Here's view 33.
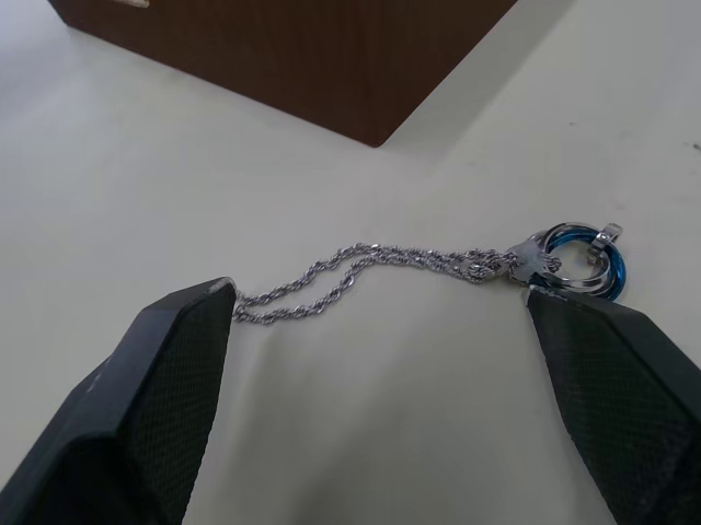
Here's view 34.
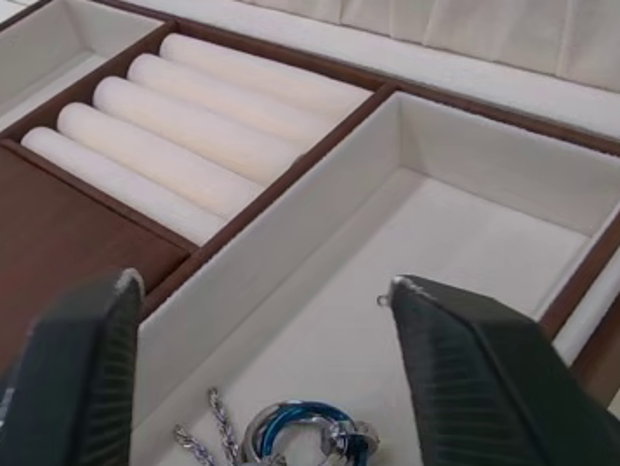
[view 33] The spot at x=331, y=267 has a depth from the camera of 12.2 cm.
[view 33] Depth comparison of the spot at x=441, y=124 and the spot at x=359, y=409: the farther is the spot at x=441, y=124.
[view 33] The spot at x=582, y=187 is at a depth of 12.1 cm.
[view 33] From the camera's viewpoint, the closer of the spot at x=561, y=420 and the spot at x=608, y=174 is the spot at x=561, y=420.
